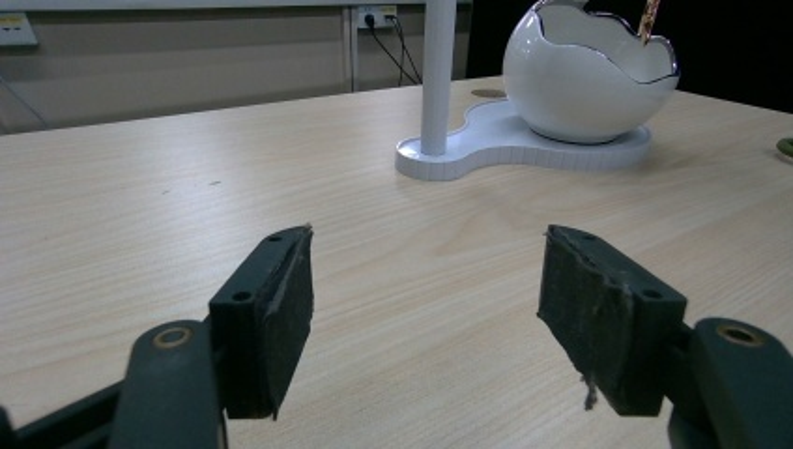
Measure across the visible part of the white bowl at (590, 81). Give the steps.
True size: about 12.4 cm
Opposite edges: (510, 43), (657, 112)
Apparent size = sqrt((657 - 510)^2 + (112 - 43)^2) = 162 px
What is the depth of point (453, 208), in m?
0.266
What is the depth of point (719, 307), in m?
0.189
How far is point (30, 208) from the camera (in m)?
0.255
